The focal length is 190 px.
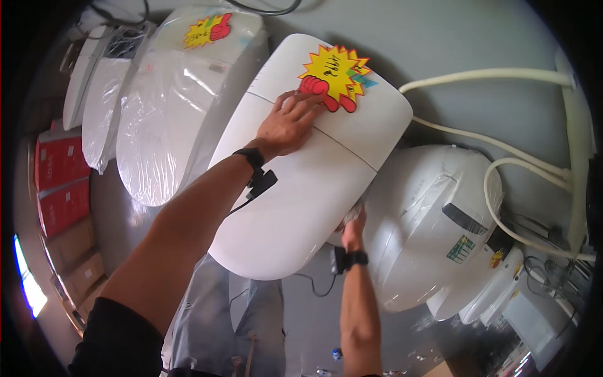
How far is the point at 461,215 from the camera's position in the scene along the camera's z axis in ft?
1.459

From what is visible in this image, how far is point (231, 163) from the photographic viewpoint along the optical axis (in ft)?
0.972

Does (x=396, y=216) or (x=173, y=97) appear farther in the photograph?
(x=396, y=216)

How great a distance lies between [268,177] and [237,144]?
0.469ft

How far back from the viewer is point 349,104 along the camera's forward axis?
0.377 metres

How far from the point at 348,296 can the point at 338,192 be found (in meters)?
0.248

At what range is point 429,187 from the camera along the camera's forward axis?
1.576 ft

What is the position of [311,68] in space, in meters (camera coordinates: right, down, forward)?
(0.008, -0.298, 0.355)

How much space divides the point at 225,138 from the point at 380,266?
0.625 metres

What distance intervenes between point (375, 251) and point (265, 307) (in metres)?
0.455

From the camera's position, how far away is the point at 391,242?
58.1cm

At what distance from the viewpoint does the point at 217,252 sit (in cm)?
52.3

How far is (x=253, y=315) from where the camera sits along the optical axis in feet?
1.949

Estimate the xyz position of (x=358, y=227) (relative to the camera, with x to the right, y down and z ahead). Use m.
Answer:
(0.132, 0.066, 0.495)

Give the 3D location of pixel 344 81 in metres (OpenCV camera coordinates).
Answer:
(0.081, -0.267, 0.361)

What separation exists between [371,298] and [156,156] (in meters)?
0.715

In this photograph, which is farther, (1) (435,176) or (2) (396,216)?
(2) (396,216)

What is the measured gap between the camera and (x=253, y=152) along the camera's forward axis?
1.070ft

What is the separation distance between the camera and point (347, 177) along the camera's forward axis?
45.3 centimetres

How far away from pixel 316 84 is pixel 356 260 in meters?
0.414
